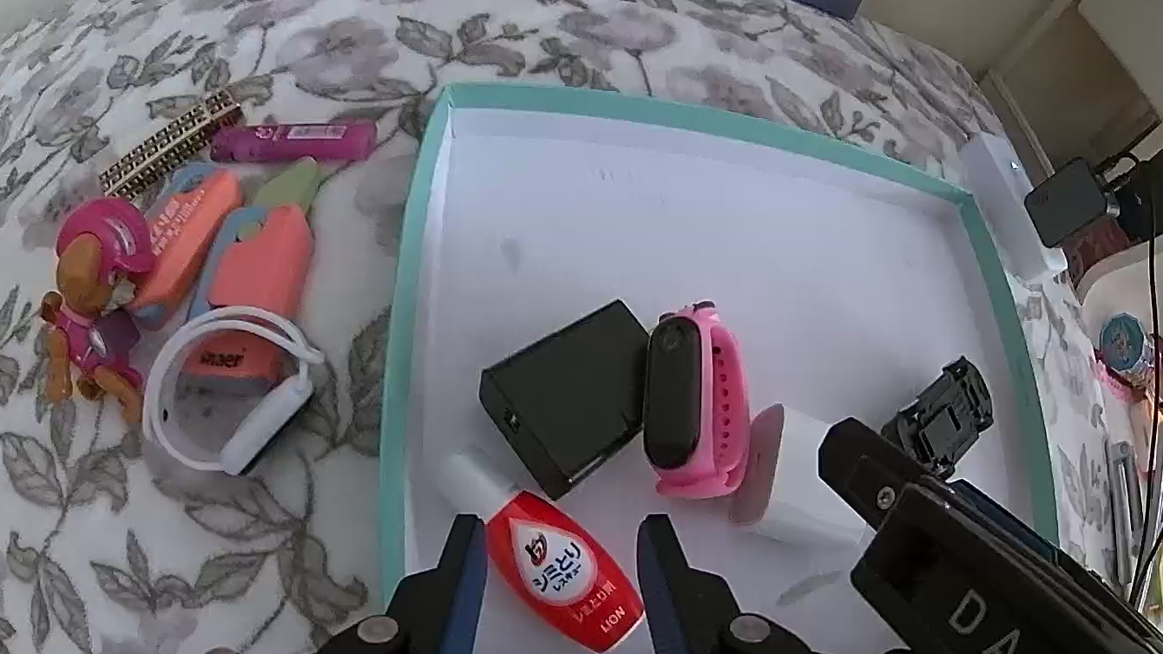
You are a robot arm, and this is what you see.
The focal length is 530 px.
the red bottle @ column 552, row 563 - width: 0.027 metres
camera-to-red bottle @ column 552, row 563 distance: 0.148 metres
the red bottle @ column 552, row 563 longest dimension: 0.076 metres
